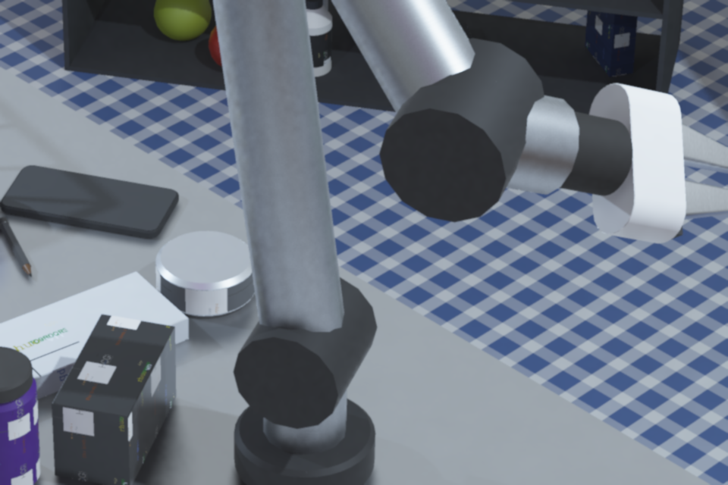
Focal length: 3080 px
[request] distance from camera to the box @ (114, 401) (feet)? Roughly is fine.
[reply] Around 8 ft
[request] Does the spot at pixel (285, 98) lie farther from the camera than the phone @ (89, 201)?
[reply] No
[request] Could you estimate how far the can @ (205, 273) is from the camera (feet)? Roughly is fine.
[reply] Around 8 ft
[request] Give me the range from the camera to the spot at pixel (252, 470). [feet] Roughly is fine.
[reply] Around 8 ft
